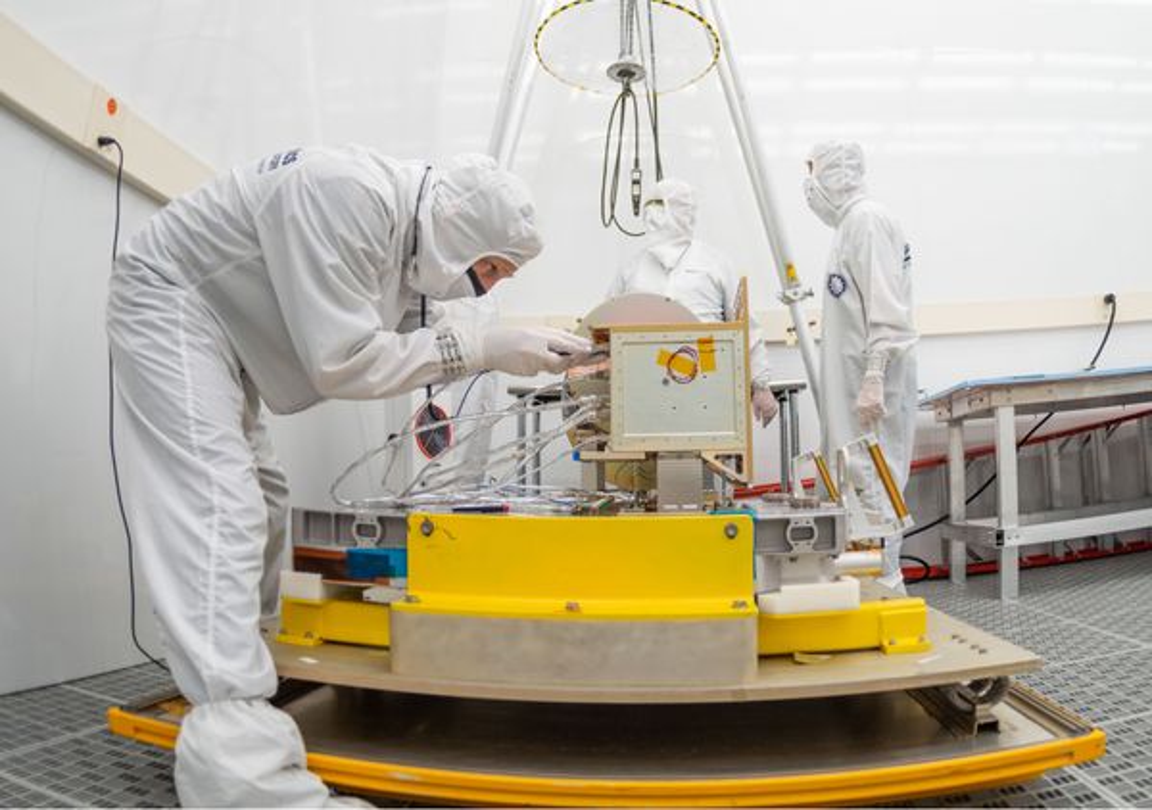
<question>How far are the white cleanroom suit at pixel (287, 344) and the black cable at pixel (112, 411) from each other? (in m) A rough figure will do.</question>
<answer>0.8 metres</answer>
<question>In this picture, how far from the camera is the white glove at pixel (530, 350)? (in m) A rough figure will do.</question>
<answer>2.0 metres</answer>
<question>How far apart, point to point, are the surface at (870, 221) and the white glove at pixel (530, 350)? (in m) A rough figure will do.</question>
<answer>1.8 metres</answer>
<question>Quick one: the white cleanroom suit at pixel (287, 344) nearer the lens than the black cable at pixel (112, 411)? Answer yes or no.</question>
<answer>yes</answer>
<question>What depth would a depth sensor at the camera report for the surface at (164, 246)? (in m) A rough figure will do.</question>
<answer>2.0 metres</answer>
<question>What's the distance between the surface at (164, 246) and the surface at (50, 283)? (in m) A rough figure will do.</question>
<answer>0.6 metres</answer>
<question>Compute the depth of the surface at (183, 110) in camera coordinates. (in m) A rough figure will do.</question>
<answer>2.8 metres</answer>
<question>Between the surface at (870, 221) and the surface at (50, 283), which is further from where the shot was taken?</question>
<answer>the surface at (870, 221)</answer>
